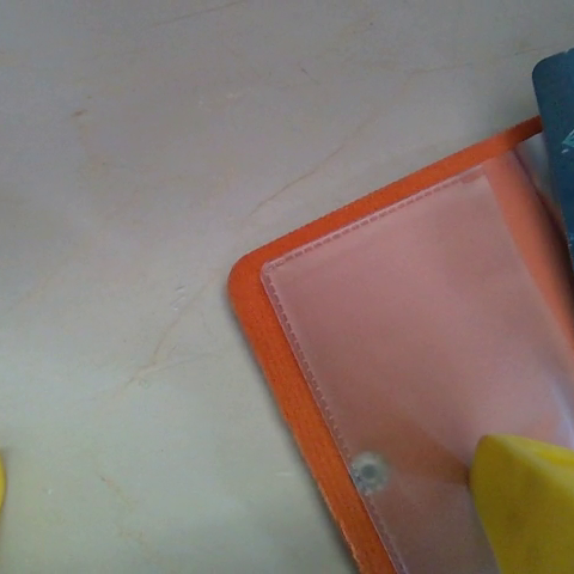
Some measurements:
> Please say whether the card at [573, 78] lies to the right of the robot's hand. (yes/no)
Yes.
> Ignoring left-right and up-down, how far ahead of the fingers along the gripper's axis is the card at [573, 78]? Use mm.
35
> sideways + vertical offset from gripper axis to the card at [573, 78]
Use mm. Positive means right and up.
69, 69
